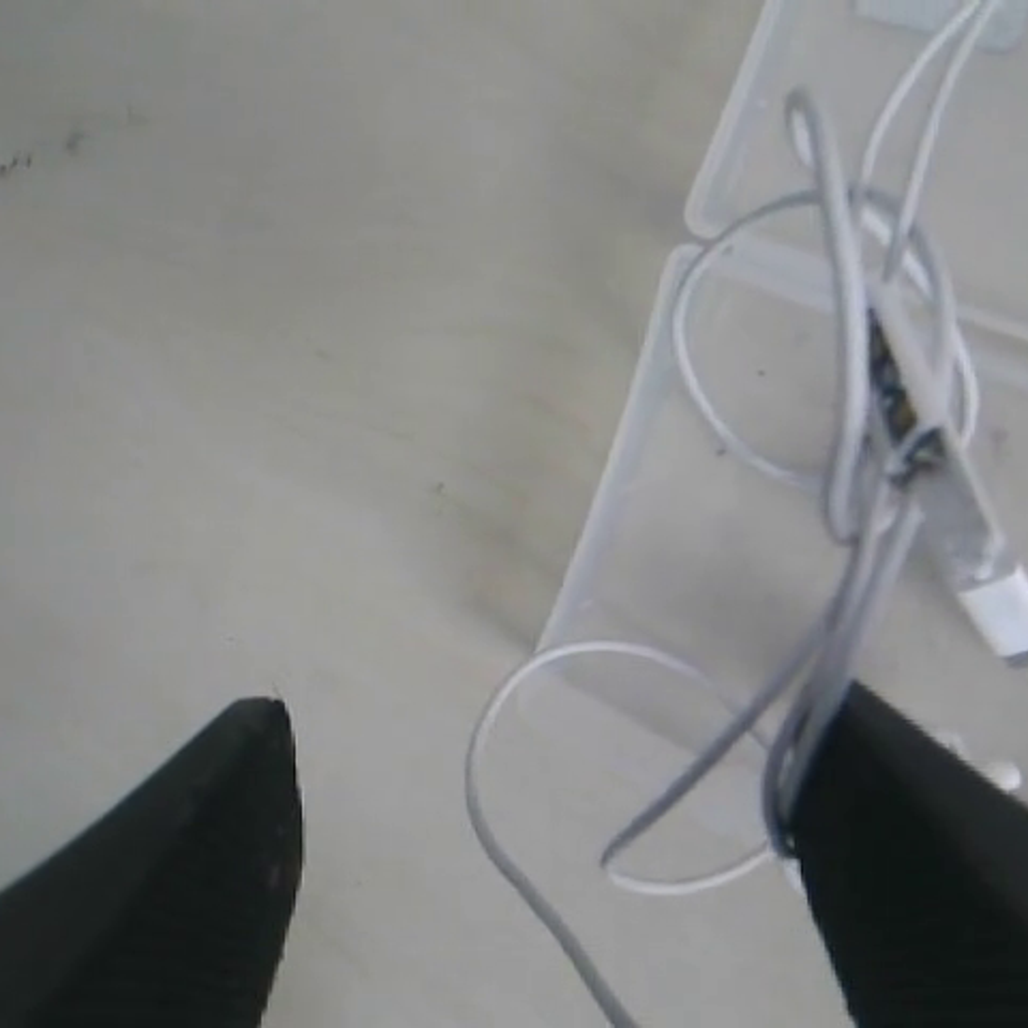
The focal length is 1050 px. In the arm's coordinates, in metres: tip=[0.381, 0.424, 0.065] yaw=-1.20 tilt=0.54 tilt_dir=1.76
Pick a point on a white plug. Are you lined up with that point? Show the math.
White plug: at (1005, 617)
Where the gripper would land: (762, 562)
Gap right in the picture ≈ 0.040 m
Gap up in the picture ≈ 0.000 m
Picture right, in the arm's axes = (cos(yaw), sin(yaw)) = (cos(-1.20), sin(-1.20)) = (0.362, -0.932)
Picture up, in the arm's axes = (-sin(yaw), cos(yaw)) = (0.932, 0.362)
Move = gap right * picture right + gap up * picture up = 0.040 * (0.362, -0.932) + 0.000 * (0.932, 0.362) = (0.014, -0.037) m
New position = tip + move = (0.381, 0.424) + (0.014, -0.037) = (0.395, 0.387) m
Distance to move = sqrt(0.014^2 + (-0.037)^2) = 0.040 m
Lined up (within 0.02 m)? 0.040 >= 0.02, so no
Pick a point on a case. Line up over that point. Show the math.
Case: at (679, 450)
Where the gripper would land: (762, 562)
Gap right in the picture ≈ -0.017 m
Gap up in the picture ≈ 0.019 m
Picture right, in the arm's axes = (cos(yaw), sin(yaw)) = (cos(-1.20), sin(-1.20)) = (0.362, -0.932)
Picture up, in the arm's axes = (-sin(yaw), cos(yaw)) = (0.932, 0.362)
Move = gap right * picture right + gap up * picture up = -0.017 * (0.362, -0.932) + 0.019 * (0.932, 0.362) = (0.012, 0.023) m
New position = tip + move = (0.381, 0.424) + (0.012, 0.023) = (0.393, 0.447) m
Distance to move = sqrt(0.012^2 + 0.023^2) = 0.026 m
Lined up to begin with (within 0.02 m)? 0.026 >= 0.02, so no
